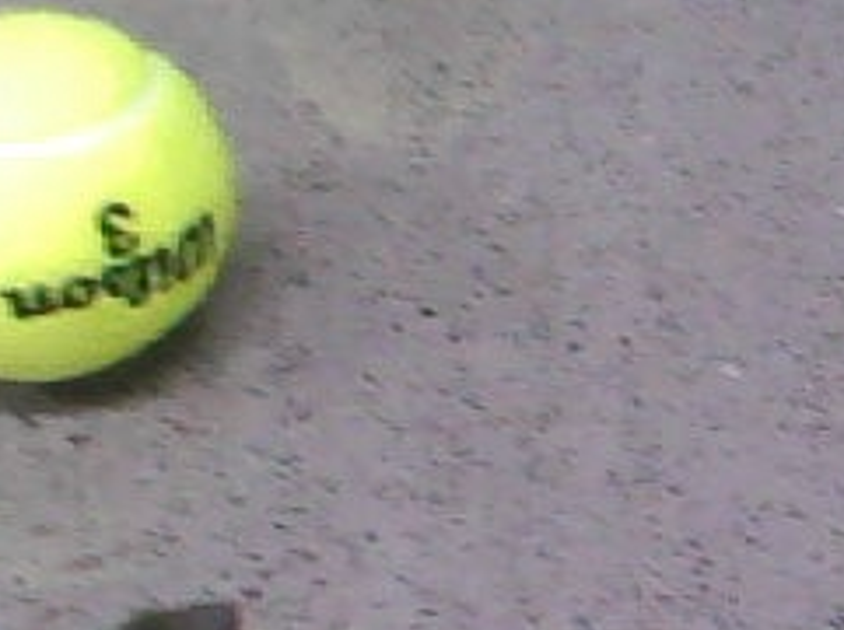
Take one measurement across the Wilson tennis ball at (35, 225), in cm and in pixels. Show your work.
Physical span ≈ 6.5 cm
Endpoints: (35, 12), (35, 379)
Span in the image = 379 - 12 = 367 px
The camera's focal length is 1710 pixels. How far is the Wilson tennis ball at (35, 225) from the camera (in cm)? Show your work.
Depth = focal length · physical span / span in the image = 1710 · 6.5 / 367 = 30.3 cm
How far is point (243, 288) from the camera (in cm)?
35.3
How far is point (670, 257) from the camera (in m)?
0.372
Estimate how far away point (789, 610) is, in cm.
31.1
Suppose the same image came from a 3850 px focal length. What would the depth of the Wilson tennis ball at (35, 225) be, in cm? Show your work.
Depth = focal length · physical span / span in the image = 3850 · 6.5 / 367 = 68.2 cm
